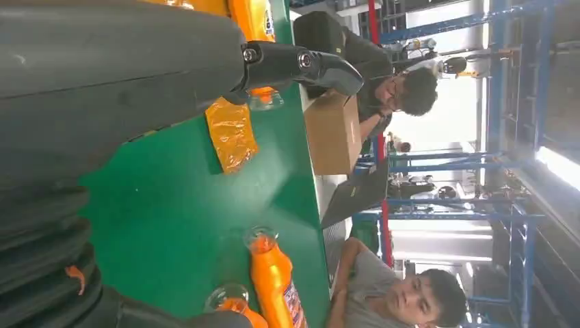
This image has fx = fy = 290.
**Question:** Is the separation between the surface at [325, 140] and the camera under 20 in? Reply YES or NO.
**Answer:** NO

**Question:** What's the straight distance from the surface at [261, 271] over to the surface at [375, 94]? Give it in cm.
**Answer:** 107.1 cm

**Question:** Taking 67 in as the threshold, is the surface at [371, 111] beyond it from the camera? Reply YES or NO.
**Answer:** NO

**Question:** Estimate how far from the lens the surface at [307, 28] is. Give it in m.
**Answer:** 0.828 m

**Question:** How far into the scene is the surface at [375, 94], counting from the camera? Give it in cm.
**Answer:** 133.9 cm

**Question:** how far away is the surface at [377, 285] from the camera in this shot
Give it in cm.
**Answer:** 104.6 cm

